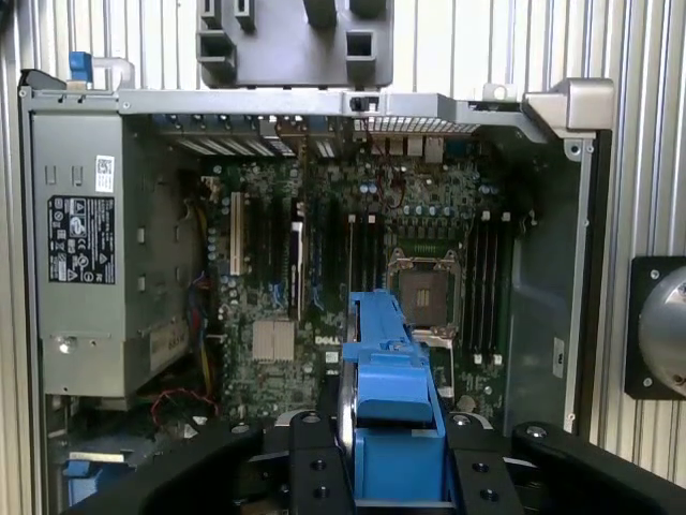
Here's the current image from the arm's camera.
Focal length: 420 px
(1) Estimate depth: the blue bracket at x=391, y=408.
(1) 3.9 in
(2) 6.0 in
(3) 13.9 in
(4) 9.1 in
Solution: 1
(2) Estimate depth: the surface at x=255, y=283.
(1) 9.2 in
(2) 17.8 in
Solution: 2
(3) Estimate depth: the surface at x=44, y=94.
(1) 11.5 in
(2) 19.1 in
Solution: 1
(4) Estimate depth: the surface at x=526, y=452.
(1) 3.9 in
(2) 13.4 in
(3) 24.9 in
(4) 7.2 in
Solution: 1
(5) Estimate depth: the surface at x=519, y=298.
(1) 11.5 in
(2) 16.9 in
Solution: 2
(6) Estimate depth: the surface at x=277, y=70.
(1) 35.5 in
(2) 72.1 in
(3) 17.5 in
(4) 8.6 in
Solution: 3
